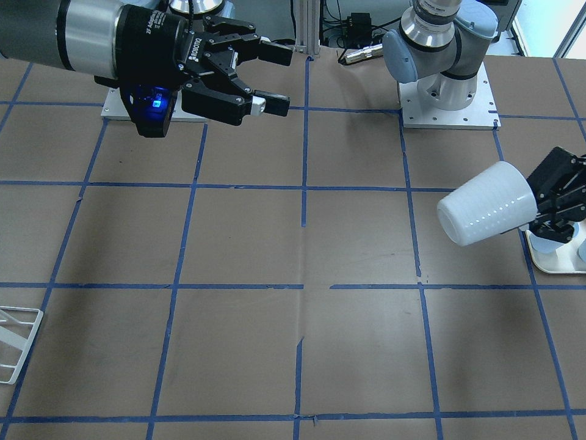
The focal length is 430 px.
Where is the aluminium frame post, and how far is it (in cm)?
(307, 41), 116.0 cm
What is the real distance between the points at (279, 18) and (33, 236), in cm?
185.6
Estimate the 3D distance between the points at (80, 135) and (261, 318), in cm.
64.2
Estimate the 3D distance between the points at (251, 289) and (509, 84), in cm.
88.1
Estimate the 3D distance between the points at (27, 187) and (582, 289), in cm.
120.5
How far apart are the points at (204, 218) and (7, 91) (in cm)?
65.0
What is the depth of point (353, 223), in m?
0.93
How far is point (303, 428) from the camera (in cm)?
72.3
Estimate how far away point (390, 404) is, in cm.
75.1
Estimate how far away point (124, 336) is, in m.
0.79
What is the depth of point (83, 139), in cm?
100.7
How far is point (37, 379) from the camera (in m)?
0.74
